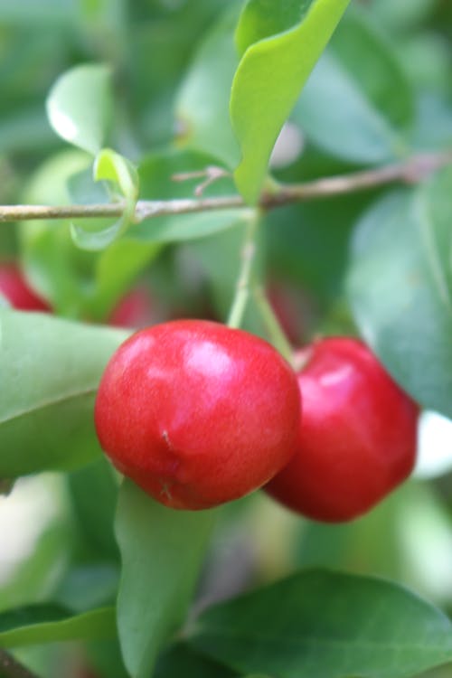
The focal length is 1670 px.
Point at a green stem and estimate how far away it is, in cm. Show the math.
Position in the image: (244, 273)
Opposite edges: (235, 326), (256, 211)
Span in pixels = sqrt((256 - 235)^2 + (326 - 211)^2) = 117 px
Physical span ≈ 1.3 cm
Depth = focal length * physical span / span in pixels = 1670 * 1.3 / 117 = 18.6 cm
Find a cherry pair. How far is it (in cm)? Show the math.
Position in the image: (255, 420)
Opposite edges: (98, 399), (415, 442)
Span in pixels = sqrt((415 - 98)^2 + (442 - 399)^2) = 320 px
Physical span ≈ 3.2 cm
Depth = focal length * physical span / span in pixels = 1670 * 3.2 / 320 = 16.7 cm
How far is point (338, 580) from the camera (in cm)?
18.9
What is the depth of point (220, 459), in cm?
16.2
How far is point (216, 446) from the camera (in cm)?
16.1
